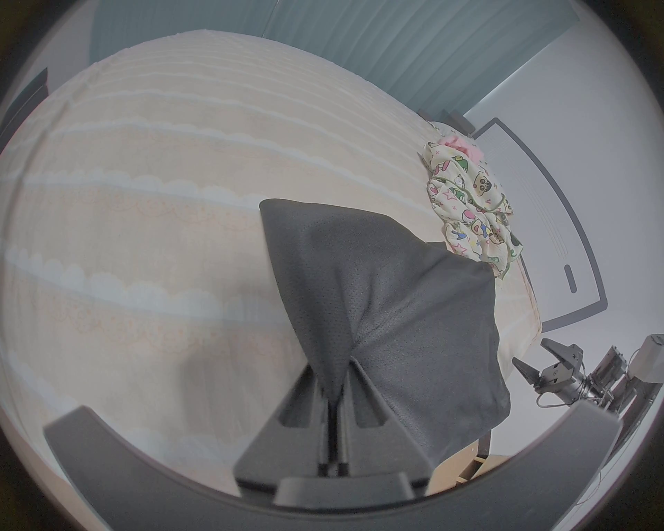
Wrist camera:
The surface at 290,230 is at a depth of 12.1 cm.
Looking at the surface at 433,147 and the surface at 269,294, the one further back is the surface at 433,147.
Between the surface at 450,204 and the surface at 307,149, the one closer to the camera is the surface at 307,149.
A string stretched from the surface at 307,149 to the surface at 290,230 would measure 11.5 cm.
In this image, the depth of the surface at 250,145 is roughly 14.0 cm.
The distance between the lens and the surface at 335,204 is 16.0 cm.
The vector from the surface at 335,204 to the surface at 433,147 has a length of 34.8 cm.
